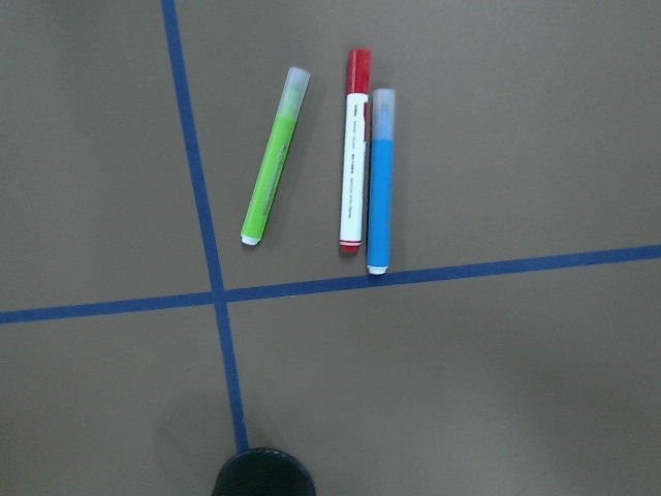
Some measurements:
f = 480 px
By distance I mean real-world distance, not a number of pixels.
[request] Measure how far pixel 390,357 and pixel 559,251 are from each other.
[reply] 14.8 cm.
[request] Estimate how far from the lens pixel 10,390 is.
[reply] 39.8 cm.
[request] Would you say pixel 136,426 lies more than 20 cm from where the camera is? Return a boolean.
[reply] True
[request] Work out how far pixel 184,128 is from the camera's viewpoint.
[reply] 36.9 cm.
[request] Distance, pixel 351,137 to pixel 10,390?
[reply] 35.1 cm.
